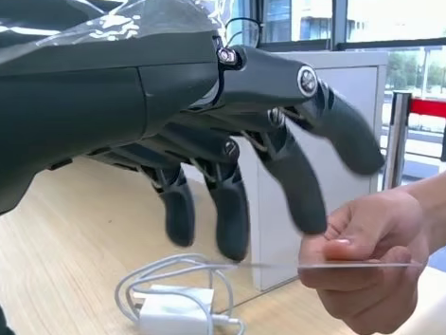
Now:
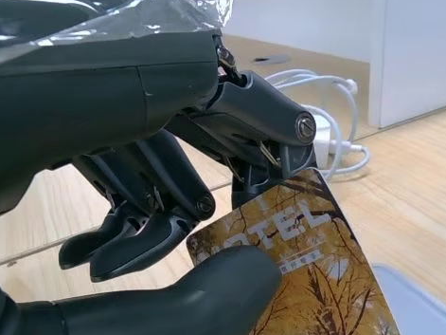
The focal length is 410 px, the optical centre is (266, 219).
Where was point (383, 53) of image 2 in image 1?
[262, 231]
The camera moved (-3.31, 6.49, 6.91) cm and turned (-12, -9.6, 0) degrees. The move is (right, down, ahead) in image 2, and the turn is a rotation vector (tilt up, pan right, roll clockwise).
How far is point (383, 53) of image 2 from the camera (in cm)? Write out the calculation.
Match in image 1: (262, 231)
Lens distortion: small
Without the rotation = (262, 231) rotated by (12, 9.6, 0) degrees = (332, 144)
Shift in y = 144 - 53 = 91 px
Pixels from centre = 144 - 219 = -75 px
Depth = (focal length * move down - pixels from centre * move ahead) / shift = (410 * 6.49 - (-75) * 6.91) / 91 = (2660.9 - (-518.25)) / 91 = 3179.15 / 91 = 34.9 cm
